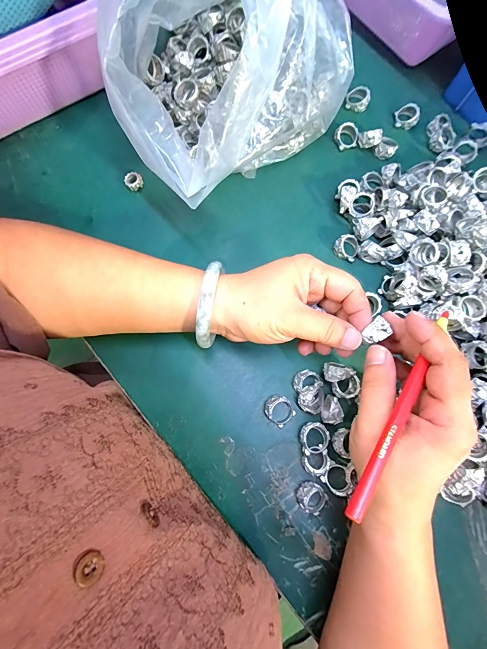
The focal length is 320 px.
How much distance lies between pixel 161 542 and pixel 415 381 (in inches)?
6.70

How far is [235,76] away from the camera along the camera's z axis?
208mm

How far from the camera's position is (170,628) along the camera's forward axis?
0.474 ft

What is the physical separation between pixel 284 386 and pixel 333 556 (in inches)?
5.54

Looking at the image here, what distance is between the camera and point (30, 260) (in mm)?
226

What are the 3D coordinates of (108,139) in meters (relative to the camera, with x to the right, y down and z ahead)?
(-0.141, -0.194, 0.330)

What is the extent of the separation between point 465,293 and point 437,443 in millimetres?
163

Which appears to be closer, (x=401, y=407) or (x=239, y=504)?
(x=401, y=407)

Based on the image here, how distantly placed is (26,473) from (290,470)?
0.200 meters

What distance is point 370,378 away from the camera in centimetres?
20.7

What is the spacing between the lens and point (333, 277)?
0.717ft

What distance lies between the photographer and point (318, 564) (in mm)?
258

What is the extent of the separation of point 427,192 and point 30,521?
0.376 m

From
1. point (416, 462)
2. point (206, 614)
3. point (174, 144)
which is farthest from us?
point (174, 144)

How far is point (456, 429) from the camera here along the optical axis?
17.5 cm

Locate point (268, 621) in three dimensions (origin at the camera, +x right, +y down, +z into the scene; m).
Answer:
(0.014, 0.166, 0.177)

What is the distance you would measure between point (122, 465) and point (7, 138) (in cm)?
35.9

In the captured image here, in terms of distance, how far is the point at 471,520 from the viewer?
0.885ft

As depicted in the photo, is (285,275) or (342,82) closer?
(285,275)

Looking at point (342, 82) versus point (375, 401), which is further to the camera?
point (342, 82)

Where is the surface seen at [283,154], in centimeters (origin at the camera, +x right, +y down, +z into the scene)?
(4.1, -17.6, 32.8)

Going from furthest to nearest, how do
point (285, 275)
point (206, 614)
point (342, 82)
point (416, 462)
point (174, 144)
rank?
point (342, 82) > point (174, 144) > point (285, 275) > point (416, 462) > point (206, 614)

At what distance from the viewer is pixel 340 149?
0.344 m
